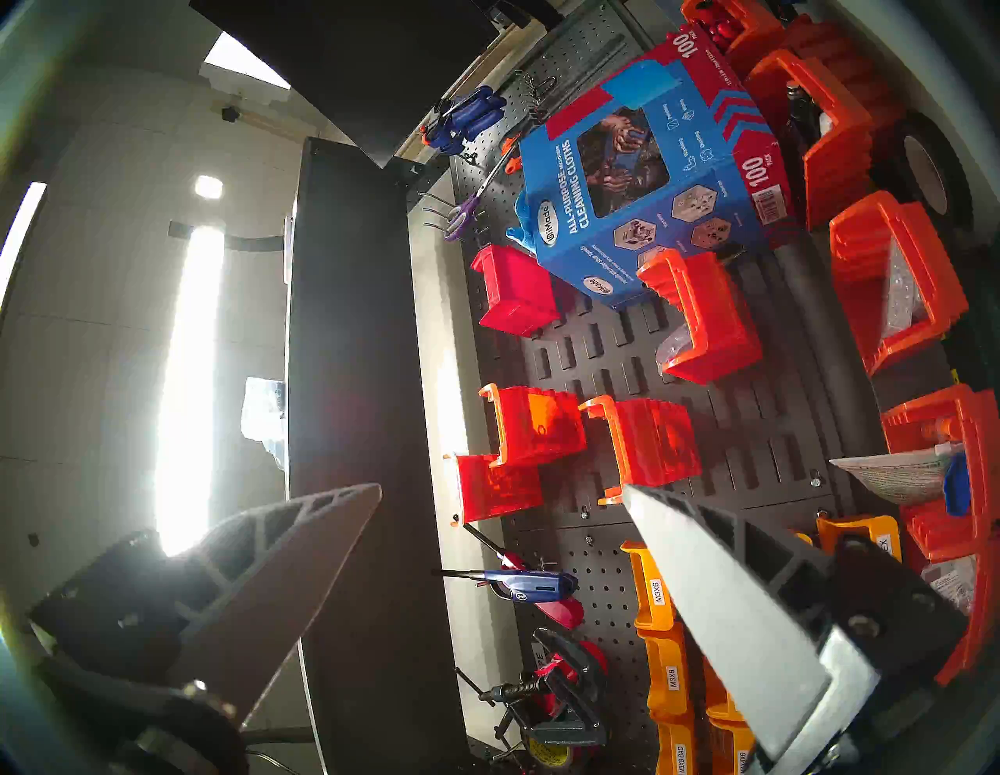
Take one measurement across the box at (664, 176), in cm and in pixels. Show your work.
Physical size ≈ 23.4 cm
Opposite edges: (537, 258), (761, 115)
Size in pixels = √((761 − 537)² + (258 − 115)²) = 266 px
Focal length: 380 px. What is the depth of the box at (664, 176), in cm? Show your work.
Depth = focal length × physical size / size in pixels = 380 × 23.4 / 266 = 33.4 cm
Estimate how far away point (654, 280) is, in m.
0.366
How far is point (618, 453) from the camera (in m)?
0.355
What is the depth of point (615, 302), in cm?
49.6
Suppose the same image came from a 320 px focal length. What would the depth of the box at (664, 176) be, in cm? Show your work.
Depth = focal length × physical size / size in pixels = 320 × 23.4 / 266 = 28.2 cm
